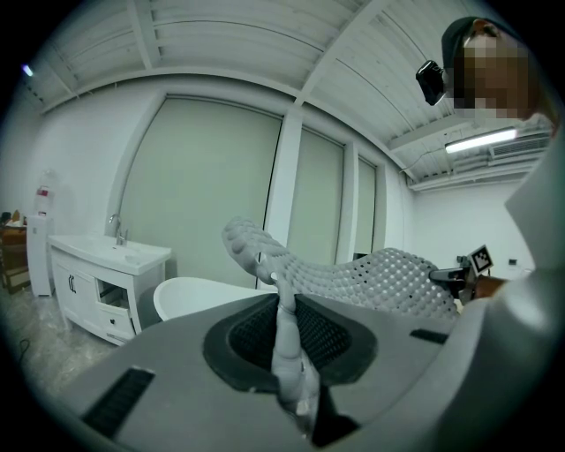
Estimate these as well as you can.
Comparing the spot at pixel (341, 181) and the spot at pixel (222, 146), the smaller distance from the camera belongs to the spot at pixel (222, 146).
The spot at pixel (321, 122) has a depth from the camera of 1.43 m.
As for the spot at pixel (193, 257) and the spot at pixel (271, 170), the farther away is the spot at pixel (271, 170).
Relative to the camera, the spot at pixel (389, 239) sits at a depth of 1.88 m.
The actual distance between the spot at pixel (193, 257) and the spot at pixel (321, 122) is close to 2.14 m.
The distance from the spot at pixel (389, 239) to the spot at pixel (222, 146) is 2.70 m.
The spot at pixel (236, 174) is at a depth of 1.25 m.
